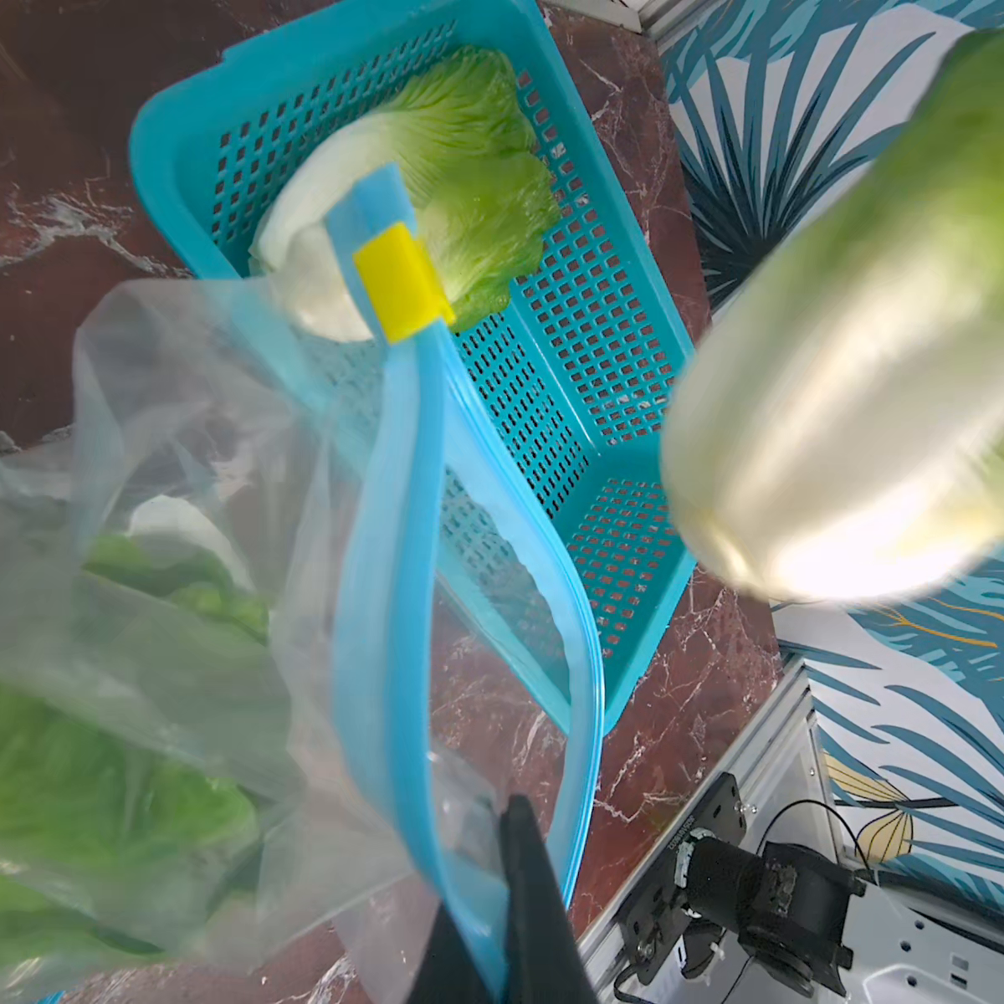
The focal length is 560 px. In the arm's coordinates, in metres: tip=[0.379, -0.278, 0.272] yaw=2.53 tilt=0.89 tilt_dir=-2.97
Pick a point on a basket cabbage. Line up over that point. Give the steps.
Basket cabbage: pixel (459, 157)
Going straight down, the gripper lands at: (168, 654)
Offset right in the picture ~ 0.105 m
Offset up in the picture ~ 0.249 m
Picture right, in the arm's axes = (cos(yaw), sin(yaw)) = (cos(2.53), sin(2.53)) = (-0.819, 0.574)
Picture up, in the arm's axes = (-sin(yaw), cos(yaw)) = (-0.574, -0.819)
Move = offset right * picture right + offset up * picture up = 0.105 * (-0.819, 0.574) + 0.249 * (-0.574, -0.819) = (-0.229, -0.144) m
Target = tip + move = (0.379, -0.278) + (-0.229, -0.144) = (0.150, -0.422) m
Distance to move = sqrt((-0.229)**2 + (-0.144)**2) = 0.271 m
Lined up before moving (within 0.02 m)? 0.271 >= 0.02, so no
